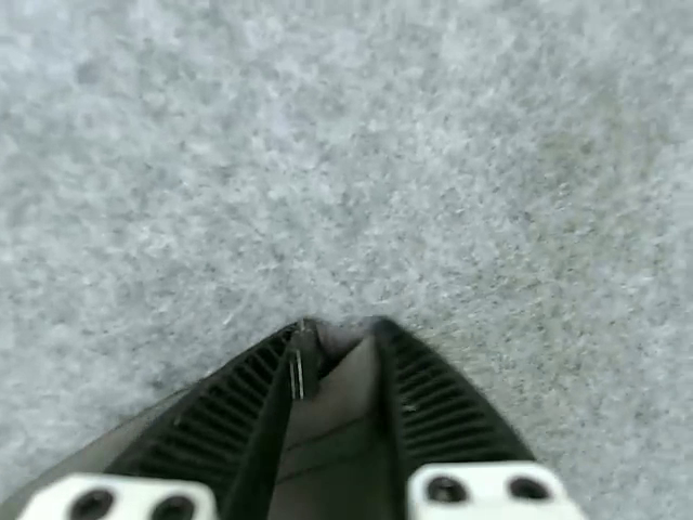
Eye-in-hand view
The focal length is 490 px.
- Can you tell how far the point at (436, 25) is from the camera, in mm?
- Roughly 110 mm from the viewpoint.
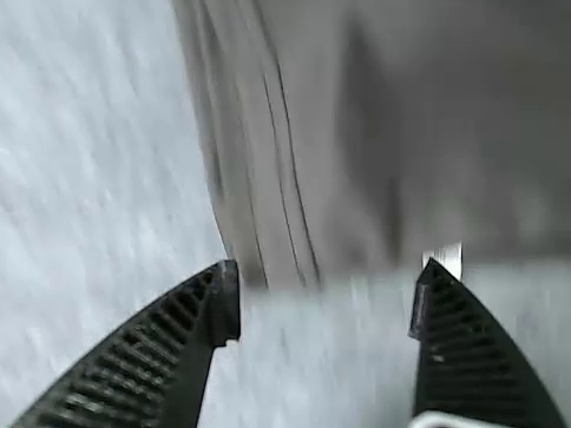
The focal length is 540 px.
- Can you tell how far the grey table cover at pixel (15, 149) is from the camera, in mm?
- Roughly 220 mm from the viewpoint.
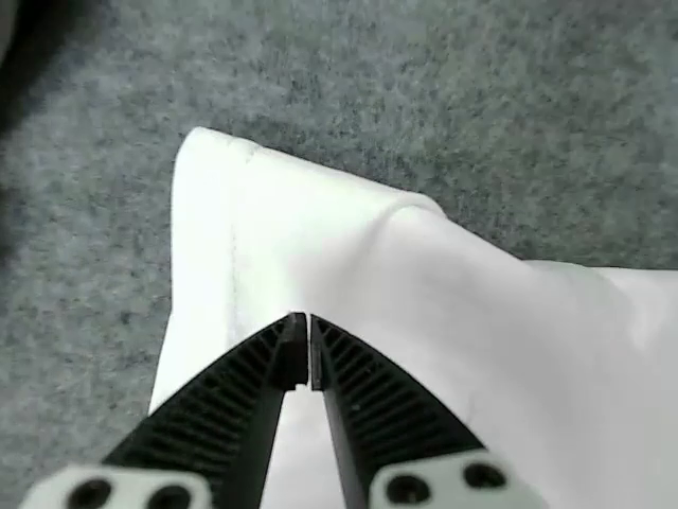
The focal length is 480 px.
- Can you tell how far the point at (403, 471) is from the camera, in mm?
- Roughly 75 mm from the viewpoint.
